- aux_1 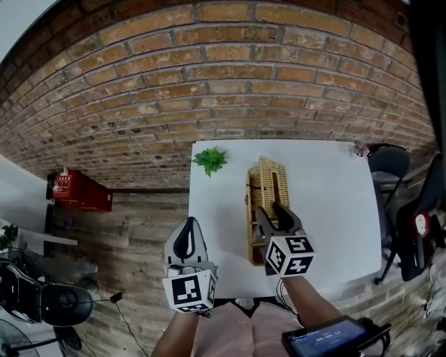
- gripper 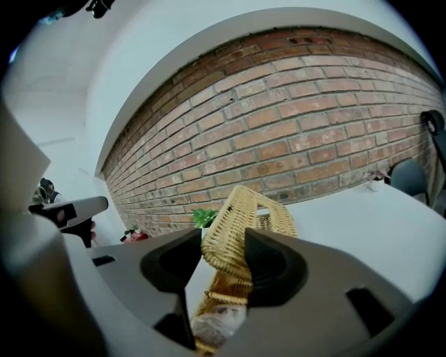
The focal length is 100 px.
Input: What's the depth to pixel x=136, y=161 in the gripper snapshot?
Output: 0.596 m
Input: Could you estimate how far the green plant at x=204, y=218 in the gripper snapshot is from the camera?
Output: 0.323 m
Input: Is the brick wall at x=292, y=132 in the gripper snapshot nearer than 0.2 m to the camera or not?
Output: nope
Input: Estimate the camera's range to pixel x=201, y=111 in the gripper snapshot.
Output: 0.374 m
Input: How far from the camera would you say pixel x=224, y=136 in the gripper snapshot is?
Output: 0.372 m
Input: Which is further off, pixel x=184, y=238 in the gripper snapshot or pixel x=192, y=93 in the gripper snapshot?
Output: pixel x=192, y=93 in the gripper snapshot
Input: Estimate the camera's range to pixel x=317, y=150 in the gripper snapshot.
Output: 0.278 m
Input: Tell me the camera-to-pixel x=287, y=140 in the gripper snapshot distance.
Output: 0.306 m
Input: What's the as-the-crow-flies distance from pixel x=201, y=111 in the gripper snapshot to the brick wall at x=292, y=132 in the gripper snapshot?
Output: 0.342 m
